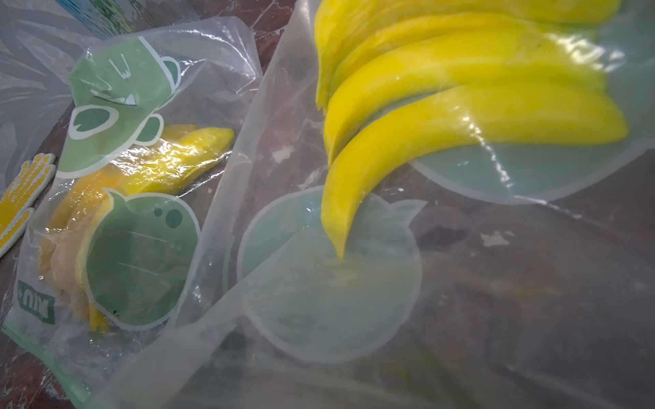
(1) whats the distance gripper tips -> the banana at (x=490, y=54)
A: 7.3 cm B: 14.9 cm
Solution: B
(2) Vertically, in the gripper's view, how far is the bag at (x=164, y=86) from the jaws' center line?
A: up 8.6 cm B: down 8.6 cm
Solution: A
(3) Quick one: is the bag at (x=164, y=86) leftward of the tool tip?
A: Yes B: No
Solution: A
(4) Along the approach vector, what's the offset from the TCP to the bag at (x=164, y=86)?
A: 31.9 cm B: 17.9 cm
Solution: B
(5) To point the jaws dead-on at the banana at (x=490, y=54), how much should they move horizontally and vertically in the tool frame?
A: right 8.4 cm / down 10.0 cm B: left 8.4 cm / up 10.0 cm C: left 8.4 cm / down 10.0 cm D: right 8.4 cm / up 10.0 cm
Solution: D
